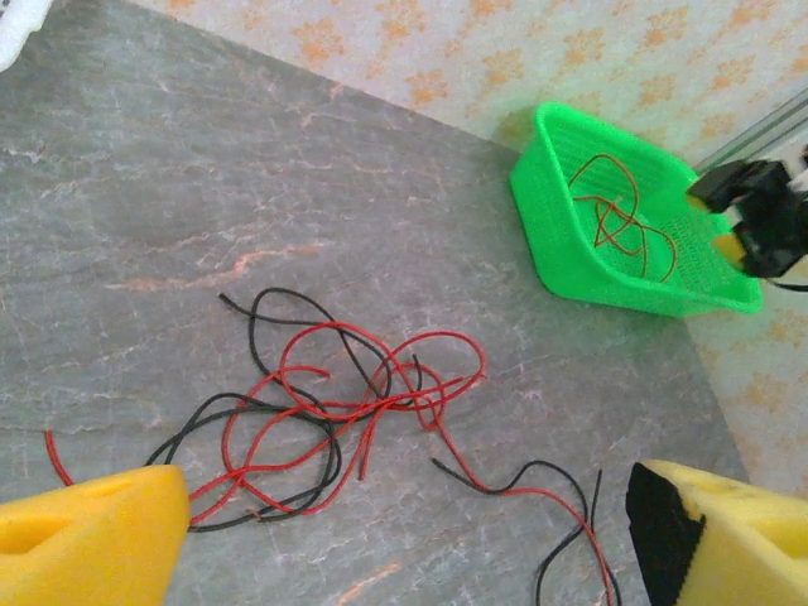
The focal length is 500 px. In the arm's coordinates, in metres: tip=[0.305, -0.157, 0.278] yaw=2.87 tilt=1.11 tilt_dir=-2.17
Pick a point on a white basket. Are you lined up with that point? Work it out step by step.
White basket: at (23, 24)
Going straight down, the gripper lands at: (164, 574)
Error right in the picture ≈ -0.156 m
Error up in the picture ≈ 0.269 m
Picture right, in the arm's axes = (cos(yaw), sin(yaw)) = (cos(2.87), sin(2.87)) = (-0.963, 0.268)
Picture up, in the arm's axes = (-sin(yaw), cos(yaw)) = (-0.268, -0.963)
Move = error right × picture right + error up × picture up = -0.156 × (-0.963, 0.268) + 0.269 × (-0.268, -0.963) = (0.078, -0.301) m
Target = tip + move = (0.305, -0.157) + (0.078, -0.301) = (0.383, -0.458) m
Length of the move = √(0.078² + (-0.301)²) = 0.311 m
Lined up (within 0.02 m)? 0.311 ≥ 0.02, so no
